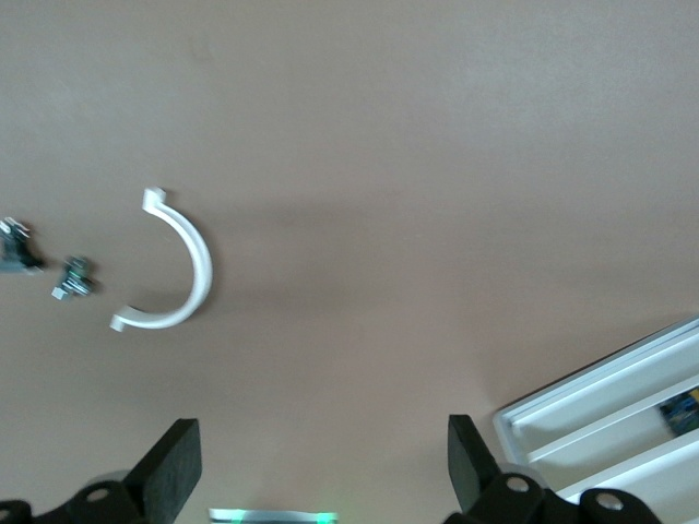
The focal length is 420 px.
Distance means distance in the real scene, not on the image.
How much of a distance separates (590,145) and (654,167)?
74 mm

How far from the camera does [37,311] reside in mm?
562

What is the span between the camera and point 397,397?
0.56 m

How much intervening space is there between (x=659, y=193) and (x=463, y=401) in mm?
332

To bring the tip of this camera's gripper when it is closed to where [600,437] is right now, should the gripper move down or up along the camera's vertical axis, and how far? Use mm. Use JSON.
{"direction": "down", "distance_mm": 120}

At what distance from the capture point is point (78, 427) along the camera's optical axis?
2.023ft

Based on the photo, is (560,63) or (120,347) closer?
(560,63)

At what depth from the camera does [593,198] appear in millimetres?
463

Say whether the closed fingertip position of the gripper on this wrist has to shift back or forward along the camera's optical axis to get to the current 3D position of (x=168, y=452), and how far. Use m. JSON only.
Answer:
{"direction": "back", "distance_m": 0.039}

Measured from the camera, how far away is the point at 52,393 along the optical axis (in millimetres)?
601

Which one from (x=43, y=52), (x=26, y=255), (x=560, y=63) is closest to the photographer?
(x=560, y=63)

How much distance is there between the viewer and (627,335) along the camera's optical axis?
0.51 m

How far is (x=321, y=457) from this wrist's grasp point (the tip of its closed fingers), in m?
0.48

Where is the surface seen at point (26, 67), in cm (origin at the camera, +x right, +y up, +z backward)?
(-36.3, 22.2, -46.8)

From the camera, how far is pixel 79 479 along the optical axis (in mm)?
648

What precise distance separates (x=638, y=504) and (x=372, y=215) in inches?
16.24

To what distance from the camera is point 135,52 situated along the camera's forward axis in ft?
1.49

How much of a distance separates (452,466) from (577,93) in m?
0.43

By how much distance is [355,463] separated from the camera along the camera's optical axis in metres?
0.60

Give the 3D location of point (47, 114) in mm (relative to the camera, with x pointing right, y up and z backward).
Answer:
(-351, 176, -482)

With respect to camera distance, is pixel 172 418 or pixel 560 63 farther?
pixel 172 418

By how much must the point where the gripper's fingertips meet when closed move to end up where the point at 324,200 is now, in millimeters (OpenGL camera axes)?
(-22, 139, -324)

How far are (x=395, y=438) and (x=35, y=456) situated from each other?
0.55 m

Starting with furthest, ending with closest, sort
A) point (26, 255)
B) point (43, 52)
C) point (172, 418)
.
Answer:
point (172, 418) > point (26, 255) > point (43, 52)

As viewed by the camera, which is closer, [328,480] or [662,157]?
[662,157]

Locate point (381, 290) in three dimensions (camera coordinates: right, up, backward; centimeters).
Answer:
(3.5, -2.9, -51.6)

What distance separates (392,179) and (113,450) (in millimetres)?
568
